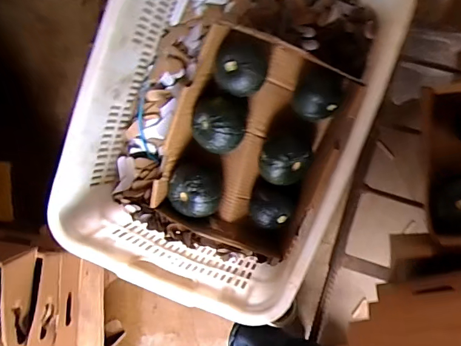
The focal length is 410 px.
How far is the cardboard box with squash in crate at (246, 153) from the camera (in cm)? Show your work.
Endpoints: (271, 10), (272, 263)
Real size ≈ 43.0 cm
Size in pixels = √((272 − 271)² + (263 − 10)²) = 253 px
Distance = focal length × real size / size in pixels = 410 × 43.0 / 253 = 69.7 cm
